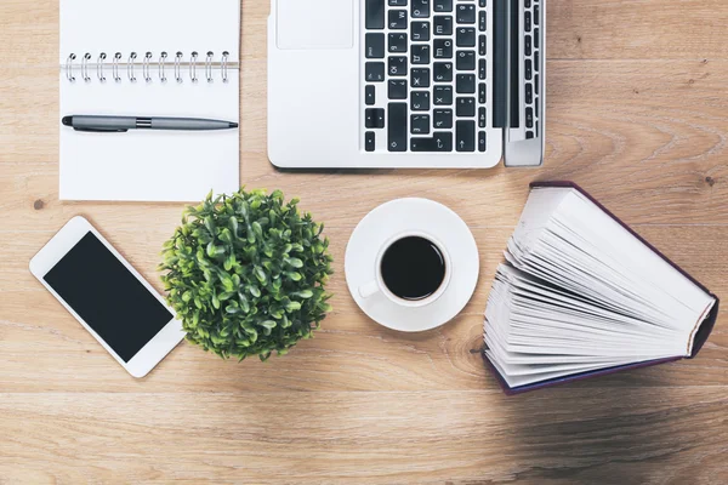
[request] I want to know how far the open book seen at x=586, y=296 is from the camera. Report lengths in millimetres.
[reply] It's 617 mm away.
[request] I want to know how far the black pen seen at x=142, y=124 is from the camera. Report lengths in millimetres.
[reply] It's 693 mm away.
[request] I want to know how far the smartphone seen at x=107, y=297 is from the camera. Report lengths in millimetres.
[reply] It's 700 mm away.
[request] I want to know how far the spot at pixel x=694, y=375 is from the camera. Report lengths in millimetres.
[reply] It's 705 mm away.
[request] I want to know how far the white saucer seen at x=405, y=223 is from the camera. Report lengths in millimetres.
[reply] It's 688 mm away.
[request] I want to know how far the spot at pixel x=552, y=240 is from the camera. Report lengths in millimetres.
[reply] It's 611 mm away.
